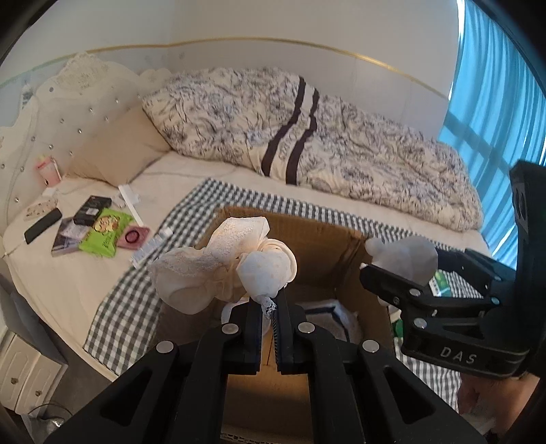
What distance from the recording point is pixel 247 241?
106mm

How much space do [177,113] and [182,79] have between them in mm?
219

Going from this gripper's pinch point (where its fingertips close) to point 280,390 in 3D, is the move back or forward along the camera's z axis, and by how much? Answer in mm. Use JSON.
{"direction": "forward", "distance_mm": 105}

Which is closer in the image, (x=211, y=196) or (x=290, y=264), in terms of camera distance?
(x=290, y=264)

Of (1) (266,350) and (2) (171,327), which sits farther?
(1) (266,350)

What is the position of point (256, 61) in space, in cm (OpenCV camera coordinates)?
(-5.3, -110.7, 101.5)

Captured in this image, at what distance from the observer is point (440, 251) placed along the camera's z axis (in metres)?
0.139

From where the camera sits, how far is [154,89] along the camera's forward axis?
27.76 inches

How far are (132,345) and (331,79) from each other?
148.1cm

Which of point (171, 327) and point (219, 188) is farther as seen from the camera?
point (219, 188)

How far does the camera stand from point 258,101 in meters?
0.776

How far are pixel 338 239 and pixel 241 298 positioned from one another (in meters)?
0.211

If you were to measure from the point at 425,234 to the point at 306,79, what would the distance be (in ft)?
3.641

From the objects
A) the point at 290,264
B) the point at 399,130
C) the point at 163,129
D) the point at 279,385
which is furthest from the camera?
the point at 399,130

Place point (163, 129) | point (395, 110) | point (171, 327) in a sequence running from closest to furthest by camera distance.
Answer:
point (171, 327)
point (163, 129)
point (395, 110)

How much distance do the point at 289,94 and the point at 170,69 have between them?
110.4cm

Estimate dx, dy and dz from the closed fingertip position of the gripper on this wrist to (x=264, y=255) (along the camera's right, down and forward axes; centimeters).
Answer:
(0.0, -2.4, -2.9)

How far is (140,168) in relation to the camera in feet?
2.060

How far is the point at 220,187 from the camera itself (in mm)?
576

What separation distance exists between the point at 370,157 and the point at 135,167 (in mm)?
902

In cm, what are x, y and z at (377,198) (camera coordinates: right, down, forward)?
(37.3, -11.8, 62.0)

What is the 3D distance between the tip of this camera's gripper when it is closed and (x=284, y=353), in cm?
6.4

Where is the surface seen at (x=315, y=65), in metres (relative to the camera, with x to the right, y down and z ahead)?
(0.309, -1.038, 0.952)

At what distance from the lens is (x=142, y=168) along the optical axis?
25.14 inches

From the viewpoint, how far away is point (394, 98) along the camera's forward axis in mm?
936

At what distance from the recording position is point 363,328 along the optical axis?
0.738 ft

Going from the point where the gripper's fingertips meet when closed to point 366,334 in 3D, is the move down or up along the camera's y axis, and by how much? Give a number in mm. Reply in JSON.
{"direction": "down", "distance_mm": 86}
